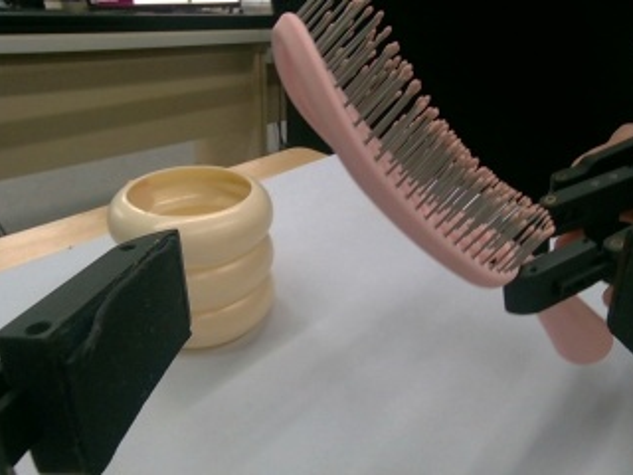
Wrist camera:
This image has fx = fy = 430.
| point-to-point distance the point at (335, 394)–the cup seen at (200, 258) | 4.7 inches |
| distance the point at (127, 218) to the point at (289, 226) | 8.2 inches |
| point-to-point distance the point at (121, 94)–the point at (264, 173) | 44.9 inches |
